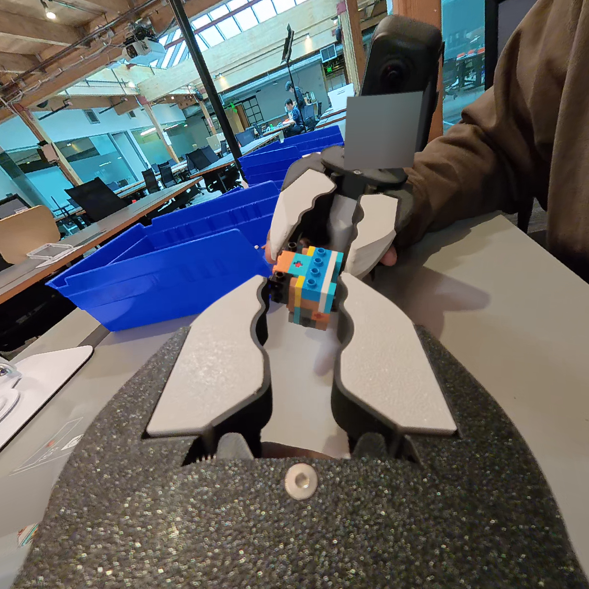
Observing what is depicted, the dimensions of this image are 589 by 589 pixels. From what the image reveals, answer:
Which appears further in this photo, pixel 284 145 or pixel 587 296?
pixel 284 145

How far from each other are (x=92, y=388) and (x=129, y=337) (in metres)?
0.09

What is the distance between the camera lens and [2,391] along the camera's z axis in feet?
1.20

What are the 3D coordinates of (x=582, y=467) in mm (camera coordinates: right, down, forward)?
(144, 86, 128)

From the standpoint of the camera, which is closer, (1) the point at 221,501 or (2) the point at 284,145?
(1) the point at 221,501

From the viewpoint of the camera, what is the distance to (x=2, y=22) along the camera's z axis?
12.806 ft

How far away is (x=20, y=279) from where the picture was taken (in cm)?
145.5

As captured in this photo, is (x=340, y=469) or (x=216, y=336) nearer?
(x=340, y=469)

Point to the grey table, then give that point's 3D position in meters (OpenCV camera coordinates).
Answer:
(504,324), at (0.167, 0.023, 0.208)

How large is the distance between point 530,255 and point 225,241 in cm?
31.3

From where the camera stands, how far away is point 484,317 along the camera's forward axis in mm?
220

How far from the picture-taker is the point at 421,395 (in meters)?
0.07

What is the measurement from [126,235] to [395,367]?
54.6 cm

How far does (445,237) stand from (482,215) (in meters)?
0.07

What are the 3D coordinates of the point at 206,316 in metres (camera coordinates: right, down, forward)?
(-0.032, 0.008, 0.099)

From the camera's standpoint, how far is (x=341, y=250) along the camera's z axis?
0.22m

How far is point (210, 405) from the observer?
2.68 inches

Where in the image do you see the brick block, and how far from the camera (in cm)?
(307,284), 13.1 cm

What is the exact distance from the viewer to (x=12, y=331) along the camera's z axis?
1692mm
